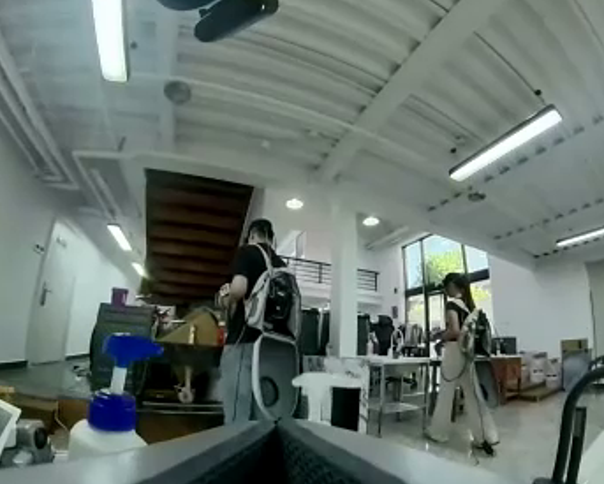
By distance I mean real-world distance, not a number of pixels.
I'm wondering how far the spot at pixel (353, 280) is from the spot at pixel (303, 125). 164 cm.
Find the depth of the spot at pixel (353, 280). 283 cm.
In this image, which is closer: the spot at pixel (314, 80) or the spot at pixel (338, 136)? The spot at pixel (314, 80).
Can you see whether the spot at pixel (353, 240) or the spot at pixel (303, 125) is farther from the camera? The spot at pixel (353, 240).
So is the spot at pixel (437, 145) further from the camera than 600 cm, would you say? (yes/no) No.
